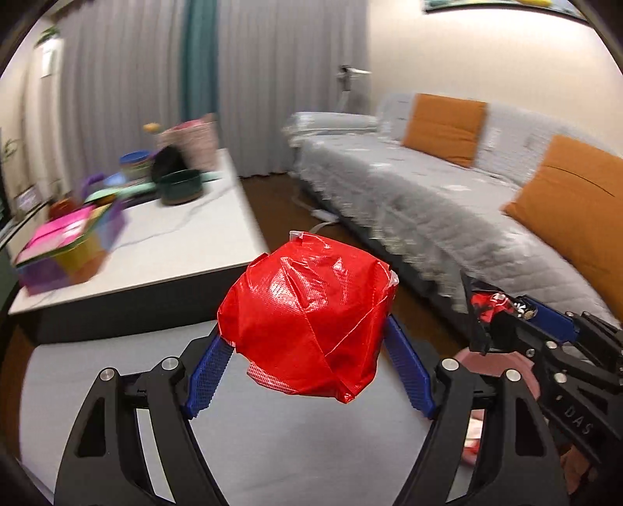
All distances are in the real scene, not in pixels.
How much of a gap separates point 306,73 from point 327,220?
1485 millimetres

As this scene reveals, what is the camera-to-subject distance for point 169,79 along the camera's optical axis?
4.171 ft

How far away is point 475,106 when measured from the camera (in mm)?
861

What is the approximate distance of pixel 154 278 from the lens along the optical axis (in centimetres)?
29.2

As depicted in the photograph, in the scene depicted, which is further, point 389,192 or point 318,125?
point 318,125

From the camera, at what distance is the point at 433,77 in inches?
45.32

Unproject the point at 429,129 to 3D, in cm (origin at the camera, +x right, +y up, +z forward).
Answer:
(67.0, 70.8, 111.9)

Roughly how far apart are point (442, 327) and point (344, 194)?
734mm

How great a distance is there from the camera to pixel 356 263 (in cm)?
11.5

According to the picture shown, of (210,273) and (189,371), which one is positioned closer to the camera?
(189,371)

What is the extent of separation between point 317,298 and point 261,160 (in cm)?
216.2

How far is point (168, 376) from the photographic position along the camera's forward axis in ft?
0.219

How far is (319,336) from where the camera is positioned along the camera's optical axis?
96 mm

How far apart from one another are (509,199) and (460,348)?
54.9cm

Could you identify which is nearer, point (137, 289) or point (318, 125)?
point (137, 289)

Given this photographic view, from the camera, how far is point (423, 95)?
1.125m

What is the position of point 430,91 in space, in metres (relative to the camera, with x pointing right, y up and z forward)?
(0.820, 1.122, 1.227)

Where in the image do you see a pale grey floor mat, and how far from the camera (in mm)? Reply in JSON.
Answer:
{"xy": [129, 350], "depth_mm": 280}

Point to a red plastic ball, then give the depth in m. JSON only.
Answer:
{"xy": [307, 323], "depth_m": 0.096}
